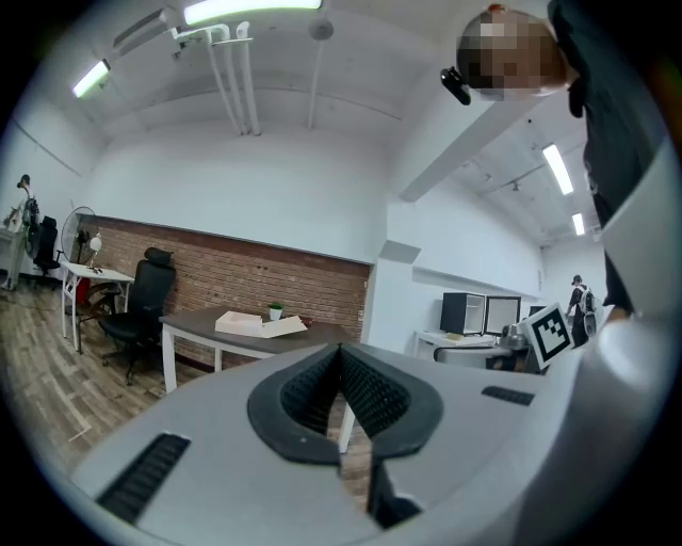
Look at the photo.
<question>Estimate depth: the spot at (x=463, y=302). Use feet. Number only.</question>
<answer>5.0</answer>
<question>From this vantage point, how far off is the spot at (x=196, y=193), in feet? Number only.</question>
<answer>4.3</answer>
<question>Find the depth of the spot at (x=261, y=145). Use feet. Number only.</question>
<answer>5.0</answer>
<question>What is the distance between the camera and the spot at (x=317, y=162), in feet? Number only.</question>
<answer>5.4</answer>
